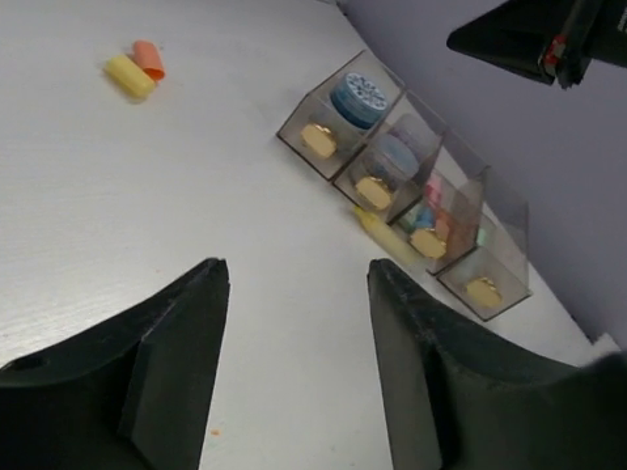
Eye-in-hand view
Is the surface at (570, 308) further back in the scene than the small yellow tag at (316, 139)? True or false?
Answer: true
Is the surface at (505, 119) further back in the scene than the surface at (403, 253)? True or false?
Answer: true
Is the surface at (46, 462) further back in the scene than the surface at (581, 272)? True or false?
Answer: false
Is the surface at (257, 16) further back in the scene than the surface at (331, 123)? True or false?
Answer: true
